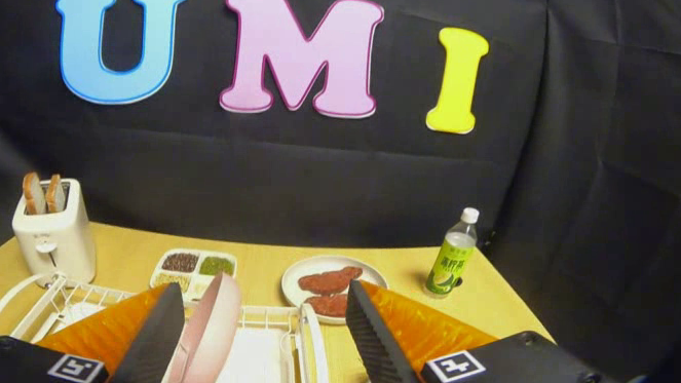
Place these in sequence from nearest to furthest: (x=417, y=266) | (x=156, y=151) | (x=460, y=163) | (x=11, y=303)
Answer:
(x=11, y=303)
(x=156, y=151)
(x=417, y=266)
(x=460, y=163)

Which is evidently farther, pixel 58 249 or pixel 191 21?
pixel 191 21

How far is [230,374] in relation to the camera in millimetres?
393

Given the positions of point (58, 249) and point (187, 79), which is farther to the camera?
point (187, 79)

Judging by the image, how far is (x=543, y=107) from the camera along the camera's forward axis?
881 mm

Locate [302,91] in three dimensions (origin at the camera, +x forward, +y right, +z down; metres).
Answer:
(0.694, -0.078, -0.246)

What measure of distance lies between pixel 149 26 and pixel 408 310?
2.415 ft

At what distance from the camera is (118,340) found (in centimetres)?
8.3

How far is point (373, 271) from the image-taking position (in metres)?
0.67

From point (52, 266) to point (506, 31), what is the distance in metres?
1.23

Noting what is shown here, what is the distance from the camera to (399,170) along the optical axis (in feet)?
2.77

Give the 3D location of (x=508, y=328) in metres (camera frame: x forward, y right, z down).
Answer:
(0.544, 0.340, 0.310)

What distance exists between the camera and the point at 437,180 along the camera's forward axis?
0.89m

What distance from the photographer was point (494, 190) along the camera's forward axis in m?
0.98

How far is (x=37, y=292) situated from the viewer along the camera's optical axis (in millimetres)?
400

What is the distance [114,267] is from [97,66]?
50.2cm

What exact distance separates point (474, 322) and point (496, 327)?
5.1 cm
